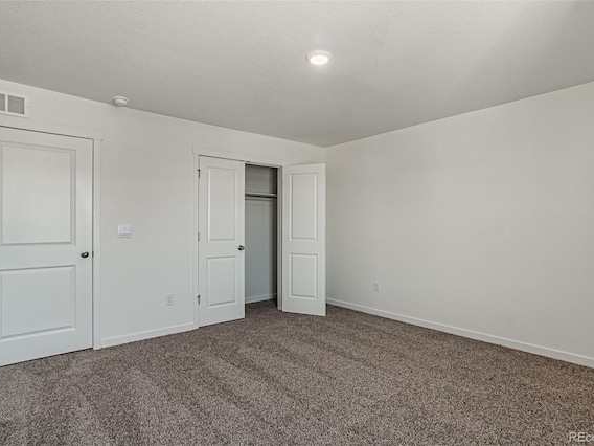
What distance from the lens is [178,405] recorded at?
2.38 meters

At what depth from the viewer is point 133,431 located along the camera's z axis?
209cm

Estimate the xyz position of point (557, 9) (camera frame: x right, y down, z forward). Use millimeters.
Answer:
(1482, -1208, 1973)

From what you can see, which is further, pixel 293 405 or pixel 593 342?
pixel 593 342

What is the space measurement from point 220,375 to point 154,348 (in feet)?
3.33

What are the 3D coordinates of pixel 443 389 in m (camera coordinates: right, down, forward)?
(1.08, 1.23, 2.58)

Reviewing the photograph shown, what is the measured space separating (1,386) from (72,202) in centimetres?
159

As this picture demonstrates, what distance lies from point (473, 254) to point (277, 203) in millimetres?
2727

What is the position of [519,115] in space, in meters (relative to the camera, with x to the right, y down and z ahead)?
(2.17, -1.05, 3.40)

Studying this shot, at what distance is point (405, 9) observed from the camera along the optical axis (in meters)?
1.98

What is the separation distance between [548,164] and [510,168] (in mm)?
318

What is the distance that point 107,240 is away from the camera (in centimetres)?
355

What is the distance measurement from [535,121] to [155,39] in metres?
3.34

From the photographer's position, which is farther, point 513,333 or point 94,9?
point 513,333

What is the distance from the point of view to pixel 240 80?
297 cm

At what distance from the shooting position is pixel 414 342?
142 inches

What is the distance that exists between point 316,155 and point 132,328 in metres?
3.46

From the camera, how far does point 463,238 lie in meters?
3.85

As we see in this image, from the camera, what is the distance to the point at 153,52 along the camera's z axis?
2.50m

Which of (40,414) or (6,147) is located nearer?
(40,414)

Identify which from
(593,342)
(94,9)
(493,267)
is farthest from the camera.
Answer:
(493,267)

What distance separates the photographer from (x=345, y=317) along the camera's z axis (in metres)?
4.61

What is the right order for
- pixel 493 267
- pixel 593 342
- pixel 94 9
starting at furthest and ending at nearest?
pixel 493 267
pixel 593 342
pixel 94 9
